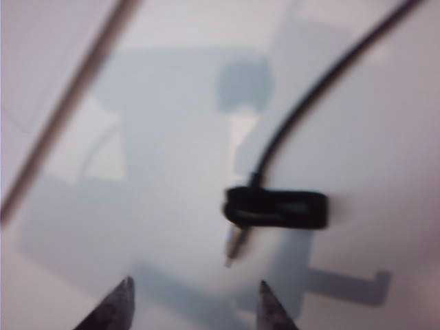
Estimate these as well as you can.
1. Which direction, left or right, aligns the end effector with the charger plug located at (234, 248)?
right
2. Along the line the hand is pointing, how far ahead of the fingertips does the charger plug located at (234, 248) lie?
~5.1 cm
